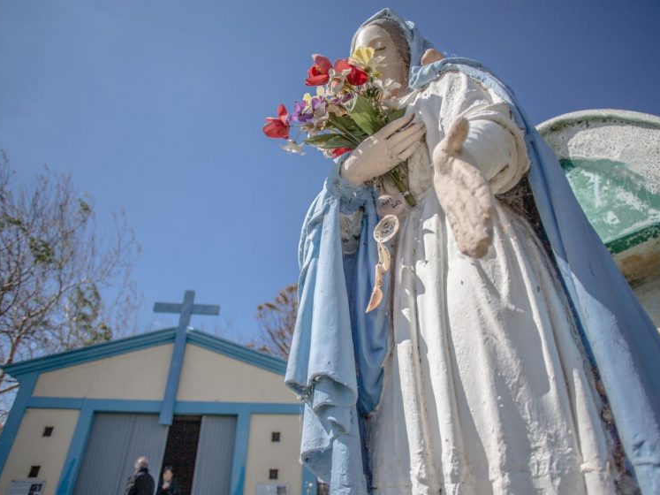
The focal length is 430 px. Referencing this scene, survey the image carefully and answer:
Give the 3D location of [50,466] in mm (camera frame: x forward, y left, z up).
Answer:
(7945, 5169, -4050)

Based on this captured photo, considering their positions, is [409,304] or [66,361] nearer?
[409,304]

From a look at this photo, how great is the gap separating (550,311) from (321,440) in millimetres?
871

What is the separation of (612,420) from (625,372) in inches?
5.8

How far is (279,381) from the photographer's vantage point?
31.3 ft

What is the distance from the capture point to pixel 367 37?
254 centimetres

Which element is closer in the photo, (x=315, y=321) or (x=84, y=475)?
(x=315, y=321)

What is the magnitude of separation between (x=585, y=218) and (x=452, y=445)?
3.01 feet

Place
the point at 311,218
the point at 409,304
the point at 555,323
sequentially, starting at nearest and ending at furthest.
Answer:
the point at 555,323 → the point at 409,304 → the point at 311,218

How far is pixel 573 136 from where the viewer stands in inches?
89.8

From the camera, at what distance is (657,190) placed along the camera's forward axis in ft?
6.31

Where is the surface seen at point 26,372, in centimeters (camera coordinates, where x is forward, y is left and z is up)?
(875, 618, -255)

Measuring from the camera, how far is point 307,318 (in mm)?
1751

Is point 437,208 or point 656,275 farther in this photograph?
point 656,275

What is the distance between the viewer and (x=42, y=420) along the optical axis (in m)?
8.36

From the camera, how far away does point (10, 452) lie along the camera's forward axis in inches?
310

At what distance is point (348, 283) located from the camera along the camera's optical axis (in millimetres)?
1996

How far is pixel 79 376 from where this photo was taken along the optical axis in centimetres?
900

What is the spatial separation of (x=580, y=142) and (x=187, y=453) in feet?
41.7

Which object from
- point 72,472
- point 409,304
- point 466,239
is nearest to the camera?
point 466,239

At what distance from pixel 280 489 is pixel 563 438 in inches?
330

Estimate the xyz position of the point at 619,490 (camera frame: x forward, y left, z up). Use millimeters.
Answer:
(1056, -721, -603)

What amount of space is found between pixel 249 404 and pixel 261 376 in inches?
24.7
